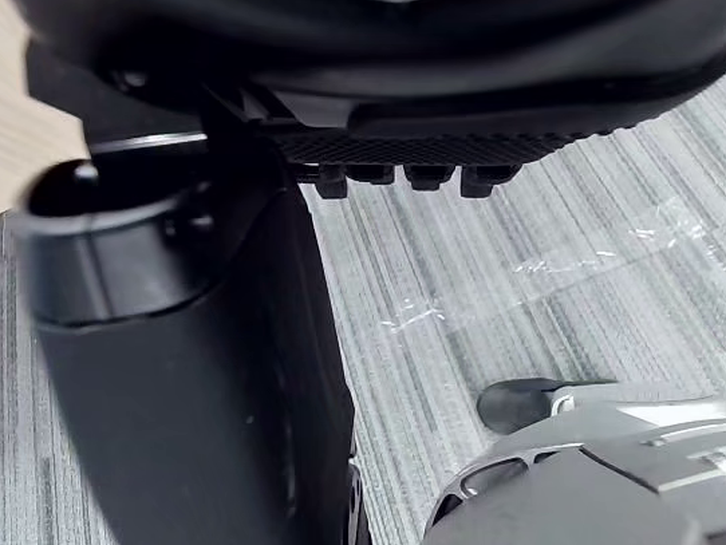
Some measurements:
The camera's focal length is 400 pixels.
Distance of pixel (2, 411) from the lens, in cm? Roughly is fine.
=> 73 centimeters
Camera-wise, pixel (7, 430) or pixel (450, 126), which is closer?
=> Pixel (450, 126)
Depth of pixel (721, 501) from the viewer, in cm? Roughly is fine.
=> 7 centimeters
